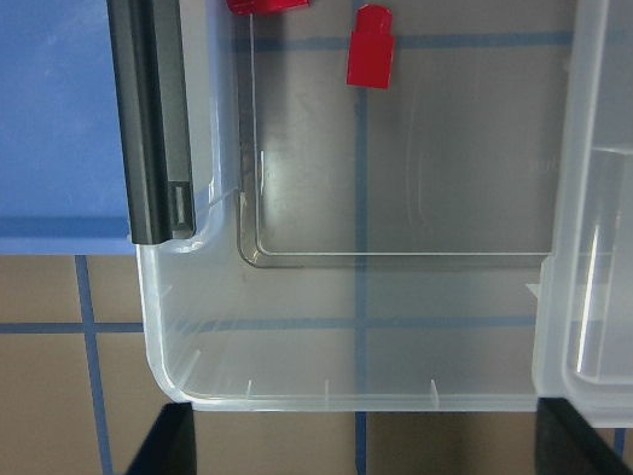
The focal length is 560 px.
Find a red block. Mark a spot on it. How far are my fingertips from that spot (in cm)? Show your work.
Where the fingertips would meet: at (361, 412), depth ≈ 16.0 cm
Red block: at (370, 58), depth ≈ 39.6 cm
Forward = object depth - fingertip depth = 39.6 - 16.0 = 23.6 cm
Right of the fingertips ≈ 2.4 cm
Down from the fingertips ≈ -16.6 cm
Total distance = √(forward² + right² + down²) = √(23.6² + 2.4² + (-16.6)²) = 29.0 cm
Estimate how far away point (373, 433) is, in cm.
51.9
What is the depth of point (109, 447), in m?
0.526
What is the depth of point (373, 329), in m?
0.486
